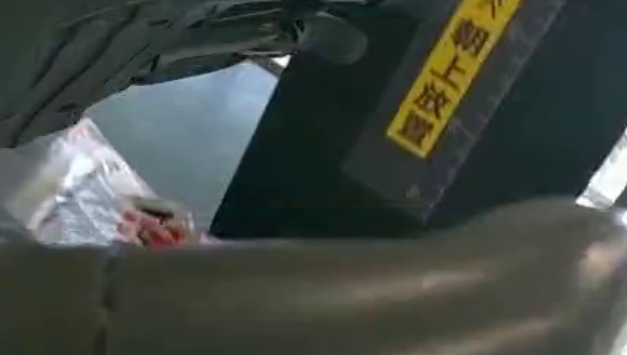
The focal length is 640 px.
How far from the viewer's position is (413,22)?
0.790 feet

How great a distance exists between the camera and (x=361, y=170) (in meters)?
0.262

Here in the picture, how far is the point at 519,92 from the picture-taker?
0.226 meters

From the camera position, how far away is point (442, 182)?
0.246m

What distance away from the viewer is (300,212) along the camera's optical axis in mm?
280

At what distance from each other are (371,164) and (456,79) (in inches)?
1.96

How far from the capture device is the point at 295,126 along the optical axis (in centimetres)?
27.4

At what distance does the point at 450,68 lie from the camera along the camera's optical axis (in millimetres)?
237

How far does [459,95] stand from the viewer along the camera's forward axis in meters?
0.237

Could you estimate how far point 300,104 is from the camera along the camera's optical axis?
0.270 meters

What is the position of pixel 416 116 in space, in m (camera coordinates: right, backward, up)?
(0.041, -0.246, 0.024)

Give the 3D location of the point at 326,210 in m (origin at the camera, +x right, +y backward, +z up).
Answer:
(0.007, -0.273, -0.014)

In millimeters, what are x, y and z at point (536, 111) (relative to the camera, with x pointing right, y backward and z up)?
(82, -224, 24)
